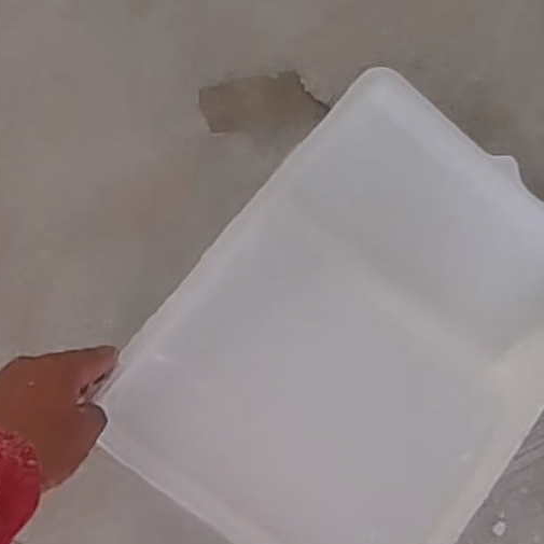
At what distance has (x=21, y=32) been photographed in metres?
0.626

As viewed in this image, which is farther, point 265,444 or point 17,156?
point 17,156

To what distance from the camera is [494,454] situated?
1.835ft

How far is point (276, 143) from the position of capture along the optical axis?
63.2 centimetres

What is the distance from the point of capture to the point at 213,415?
54.5 centimetres

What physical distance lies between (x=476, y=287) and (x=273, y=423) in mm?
196

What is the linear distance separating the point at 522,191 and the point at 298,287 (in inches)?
7.93

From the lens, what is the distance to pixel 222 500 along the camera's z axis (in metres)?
0.541

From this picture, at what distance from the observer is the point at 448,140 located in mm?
562

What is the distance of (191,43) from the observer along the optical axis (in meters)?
0.629

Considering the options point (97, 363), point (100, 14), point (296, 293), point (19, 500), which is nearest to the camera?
point (19, 500)

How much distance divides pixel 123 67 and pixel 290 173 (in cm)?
19.5

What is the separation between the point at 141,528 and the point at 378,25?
1.623ft

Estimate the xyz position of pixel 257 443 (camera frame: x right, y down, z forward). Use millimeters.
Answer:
(-8, 128, 551)

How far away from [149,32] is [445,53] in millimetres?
268

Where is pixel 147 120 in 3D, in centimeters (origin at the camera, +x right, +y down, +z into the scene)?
(-10.8, -13.5, 63.5)

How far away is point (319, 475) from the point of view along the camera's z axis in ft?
1.819

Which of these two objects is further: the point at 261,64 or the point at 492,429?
the point at 261,64

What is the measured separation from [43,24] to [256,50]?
182 millimetres

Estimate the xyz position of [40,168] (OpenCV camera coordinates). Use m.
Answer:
(-0.195, -0.090, 0.633)

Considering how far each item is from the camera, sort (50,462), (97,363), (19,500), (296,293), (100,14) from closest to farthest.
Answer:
1. (19,500)
2. (50,462)
3. (97,363)
4. (296,293)
5. (100,14)

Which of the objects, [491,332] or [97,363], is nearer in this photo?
[97,363]

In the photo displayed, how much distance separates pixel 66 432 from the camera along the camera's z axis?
18.25 inches
